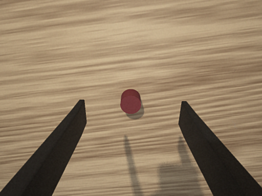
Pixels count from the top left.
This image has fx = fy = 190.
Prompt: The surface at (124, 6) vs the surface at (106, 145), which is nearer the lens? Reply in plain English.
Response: That's the surface at (124, 6).

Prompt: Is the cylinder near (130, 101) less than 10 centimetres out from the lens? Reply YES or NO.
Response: NO

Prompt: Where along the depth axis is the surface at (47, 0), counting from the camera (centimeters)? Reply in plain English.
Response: The camera is 21.5 centimetres from the surface at (47, 0).

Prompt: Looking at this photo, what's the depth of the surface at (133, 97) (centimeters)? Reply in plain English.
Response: About 24.7 centimetres from the camera.

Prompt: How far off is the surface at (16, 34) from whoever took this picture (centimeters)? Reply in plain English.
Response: Approximately 23.2 centimetres.

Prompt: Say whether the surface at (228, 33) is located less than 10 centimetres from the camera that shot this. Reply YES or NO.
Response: NO

